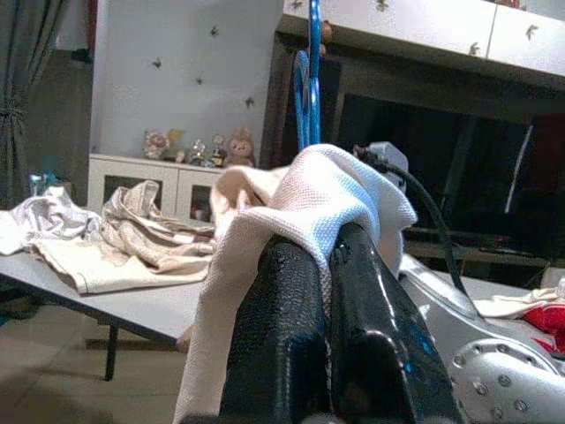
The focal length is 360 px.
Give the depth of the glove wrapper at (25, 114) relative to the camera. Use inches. Not in view.
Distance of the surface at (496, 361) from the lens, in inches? 7.4 inches.
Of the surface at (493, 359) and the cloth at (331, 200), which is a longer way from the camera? The surface at (493, 359).
